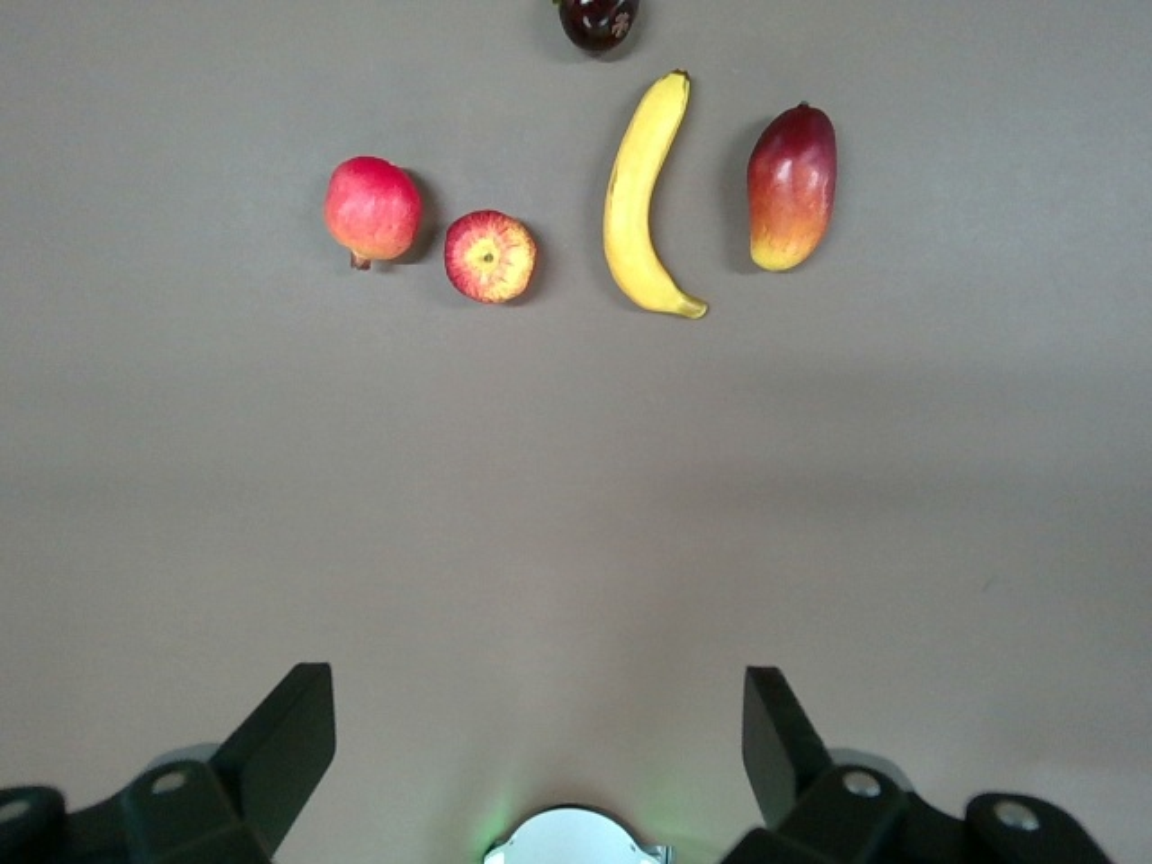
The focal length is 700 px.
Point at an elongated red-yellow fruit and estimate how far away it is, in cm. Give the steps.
Position in the image: (794, 153)
Edges: (792, 108), (792, 267)
Apparent span = 267 - 108 = 159 px
Physical span ≈ 11.7 cm
Distance from the camera = focal length · physical span / apparent span = 700 · 11.7 / 159 = 51.5 cm
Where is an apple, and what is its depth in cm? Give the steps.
Position in the image: (490, 247)
Edges: (490, 209), (490, 303)
Apparent span = 303 - 209 = 94 px
Physical span ≈ 7.2 cm
Distance from the camera = focal length · physical span / apparent span = 700 · 7.2 / 94 = 53.6 cm
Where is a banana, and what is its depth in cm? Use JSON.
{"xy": [641, 278], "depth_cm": 56.8}
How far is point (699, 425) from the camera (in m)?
0.625
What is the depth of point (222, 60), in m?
0.581
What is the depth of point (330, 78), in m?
0.579
